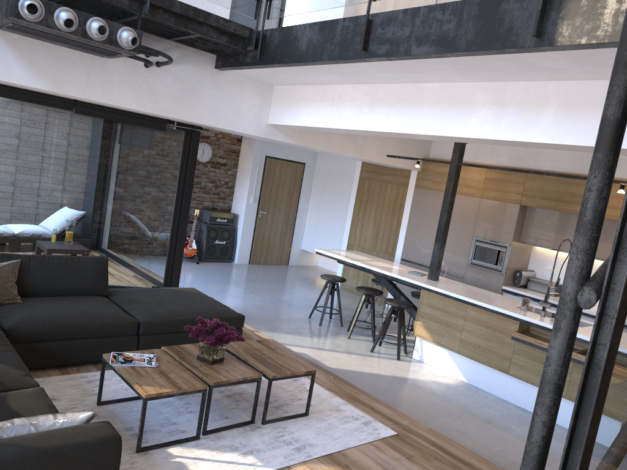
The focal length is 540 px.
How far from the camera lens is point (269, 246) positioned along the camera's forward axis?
35.6ft

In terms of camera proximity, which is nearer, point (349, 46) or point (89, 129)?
point (349, 46)

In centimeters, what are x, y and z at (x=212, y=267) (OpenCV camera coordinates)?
(-181, 42, 970)

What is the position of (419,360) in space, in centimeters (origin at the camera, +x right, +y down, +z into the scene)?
(123, 136, 633)

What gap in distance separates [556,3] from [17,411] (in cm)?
357

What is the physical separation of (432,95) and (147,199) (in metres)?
3.52

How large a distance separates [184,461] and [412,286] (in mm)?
4258

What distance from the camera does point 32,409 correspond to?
262 cm

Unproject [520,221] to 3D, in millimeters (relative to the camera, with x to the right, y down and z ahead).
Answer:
(2809, -300, 7359)

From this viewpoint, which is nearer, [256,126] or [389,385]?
[389,385]

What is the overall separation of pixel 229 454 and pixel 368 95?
3533 millimetres

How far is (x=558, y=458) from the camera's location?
14.4 feet

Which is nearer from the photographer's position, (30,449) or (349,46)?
(30,449)

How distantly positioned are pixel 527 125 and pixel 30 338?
3.90 meters

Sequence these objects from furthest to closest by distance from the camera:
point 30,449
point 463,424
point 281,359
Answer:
point 463,424, point 281,359, point 30,449

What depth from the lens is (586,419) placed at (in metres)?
0.57

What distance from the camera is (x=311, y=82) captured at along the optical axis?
5.73 metres

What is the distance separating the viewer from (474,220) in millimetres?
7760

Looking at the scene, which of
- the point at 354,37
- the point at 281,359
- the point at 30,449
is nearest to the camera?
the point at 30,449

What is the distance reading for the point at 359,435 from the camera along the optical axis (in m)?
3.74

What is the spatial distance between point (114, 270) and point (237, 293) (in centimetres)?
213

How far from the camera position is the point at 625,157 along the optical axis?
646cm

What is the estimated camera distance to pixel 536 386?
17.0ft
